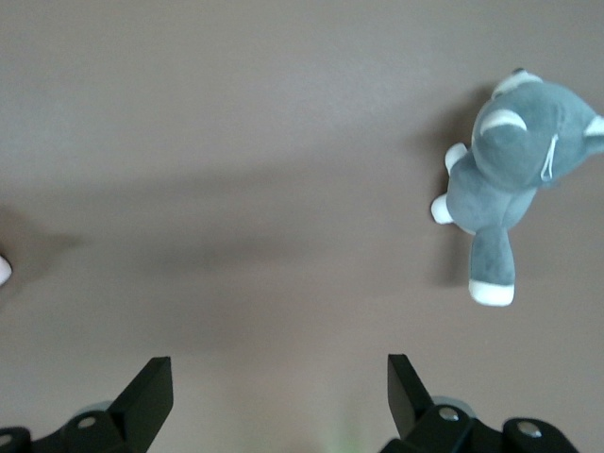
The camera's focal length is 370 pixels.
Say the move that gets the fingers lined up with the toy at (535, 131). Measure in metres.
0.239 metres to the right, then 0.131 metres up

How much more must the gripper move forward for its fingers to be level with the toy at (535, 131)? Measure in metres.
roughly 0.205 metres

